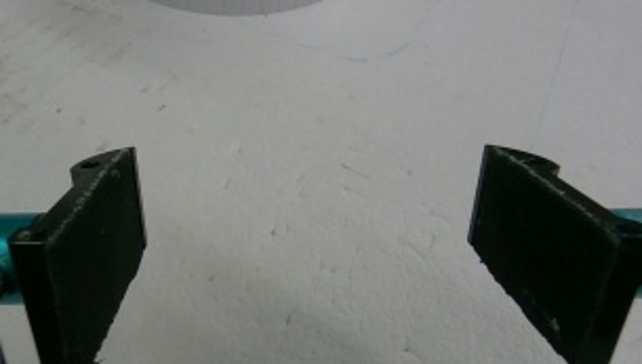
Is it point <289, 354> or point <558, 314> that's farther from the camera? Answer: point <289, 354>
Which has more distance from the camera: point <398, 236> or point <497, 64>? Answer: point <497, 64>
how about point <308, 26>, is it farther than 100 millimetres from the camera
(Y/N) Answer: Y
What distance is point <586, 74> from the camera at in millimeters? Digits only. Answer: 246
How distant is point <497, 64> from point <398, 236> in millimeters? Digits only. Answer: 125
Along the viewing direction, how far away is point <350, 83> in millimeters? Digits only. Answer: 219
how far is it point <350, 83> to point <586, 74>
(in millimeters) Digits only. Answer: 122
